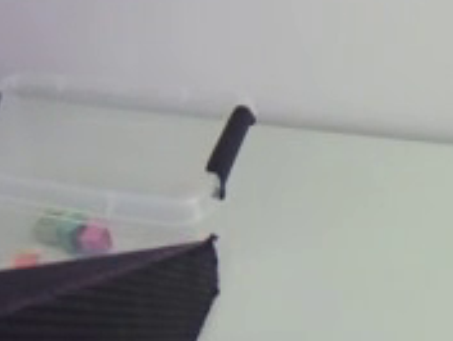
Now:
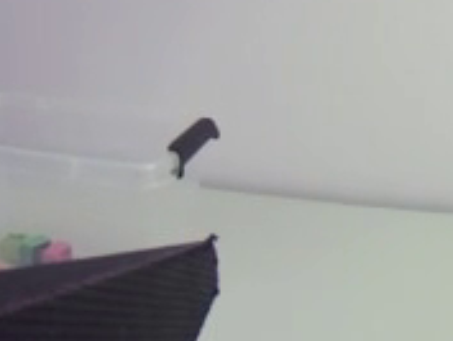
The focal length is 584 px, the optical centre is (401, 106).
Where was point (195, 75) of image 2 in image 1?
[221, 11]
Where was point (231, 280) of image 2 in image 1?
[270, 248]
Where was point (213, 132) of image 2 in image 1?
[248, 120]
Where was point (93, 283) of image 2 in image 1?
on the gripper
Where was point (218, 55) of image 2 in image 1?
out of view
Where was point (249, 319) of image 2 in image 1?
[291, 297]
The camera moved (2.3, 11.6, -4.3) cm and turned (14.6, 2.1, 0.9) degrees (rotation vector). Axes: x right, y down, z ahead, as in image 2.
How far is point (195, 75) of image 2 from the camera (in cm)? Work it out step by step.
Match in image 1: (221, 11)
Lens distortion: too large to triangulate
Depth ≈ 81.7 cm
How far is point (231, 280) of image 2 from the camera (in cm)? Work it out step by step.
Match in image 1: (270, 248)
Lens distortion: too large to triangulate
Depth ≈ 58.5 cm
